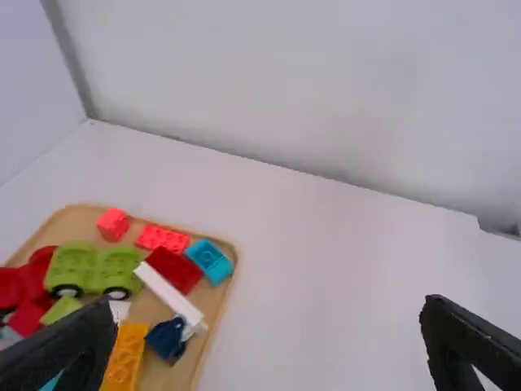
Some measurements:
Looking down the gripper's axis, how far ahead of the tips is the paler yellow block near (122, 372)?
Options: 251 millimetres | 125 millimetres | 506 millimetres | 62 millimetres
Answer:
125 millimetres
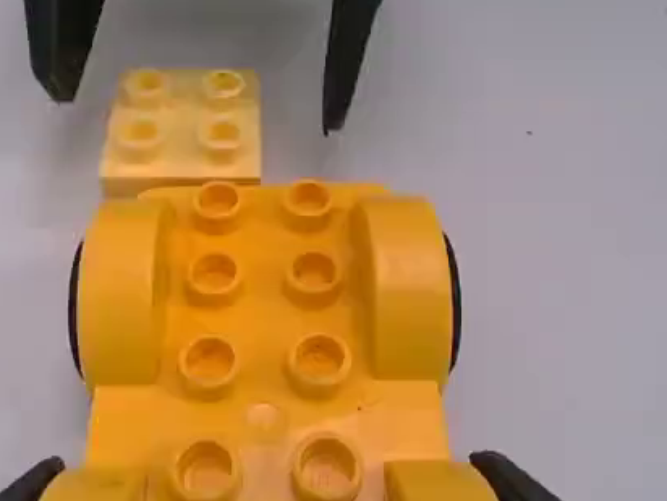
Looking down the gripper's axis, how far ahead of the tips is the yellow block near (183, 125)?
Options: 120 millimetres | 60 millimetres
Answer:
60 millimetres
